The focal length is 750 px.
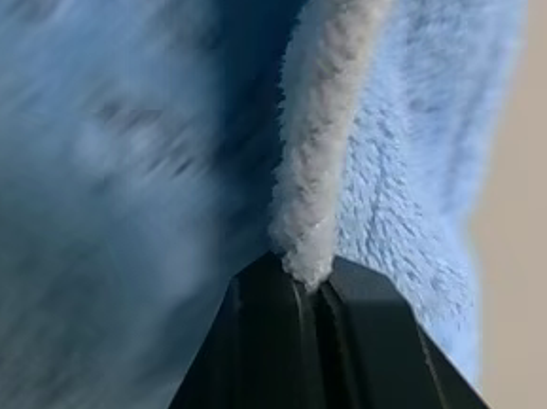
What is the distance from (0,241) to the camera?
8.1 centimetres

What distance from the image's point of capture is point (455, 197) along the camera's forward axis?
13.6cm

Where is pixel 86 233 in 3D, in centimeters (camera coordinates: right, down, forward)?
(-2.3, 0.4, 8.9)

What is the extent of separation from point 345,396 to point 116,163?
0.04 m

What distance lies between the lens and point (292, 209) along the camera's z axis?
0.08 meters

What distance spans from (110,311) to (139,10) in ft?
0.12

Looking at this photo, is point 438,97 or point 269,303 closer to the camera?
point 269,303

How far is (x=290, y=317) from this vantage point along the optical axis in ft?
0.25

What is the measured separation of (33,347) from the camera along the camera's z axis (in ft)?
0.28

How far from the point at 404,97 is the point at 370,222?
0.02m

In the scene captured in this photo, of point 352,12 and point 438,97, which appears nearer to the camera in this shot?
point 352,12

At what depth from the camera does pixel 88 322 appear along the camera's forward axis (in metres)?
0.09

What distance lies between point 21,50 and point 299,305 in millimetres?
42

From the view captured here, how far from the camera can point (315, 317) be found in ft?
0.25

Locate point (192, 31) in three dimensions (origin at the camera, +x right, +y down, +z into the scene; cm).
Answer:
(-1.1, -2.3, 9.7)

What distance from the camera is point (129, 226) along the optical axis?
0.302 ft

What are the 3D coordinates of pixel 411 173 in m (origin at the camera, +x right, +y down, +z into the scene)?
(0.022, -0.005, 0.121)

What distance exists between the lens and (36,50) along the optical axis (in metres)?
0.08
